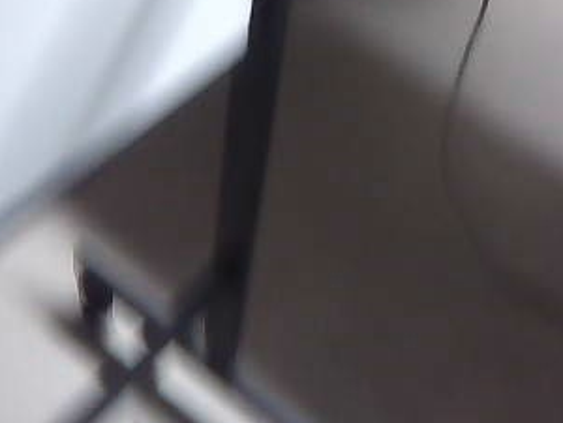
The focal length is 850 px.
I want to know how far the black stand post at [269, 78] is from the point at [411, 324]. 0.71 m
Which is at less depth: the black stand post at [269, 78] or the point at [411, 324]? The black stand post at [269, 78]
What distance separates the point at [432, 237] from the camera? 1.47 m
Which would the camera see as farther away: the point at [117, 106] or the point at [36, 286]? The point at [36, 286]
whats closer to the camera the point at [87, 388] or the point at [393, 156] The point at [87, 388]
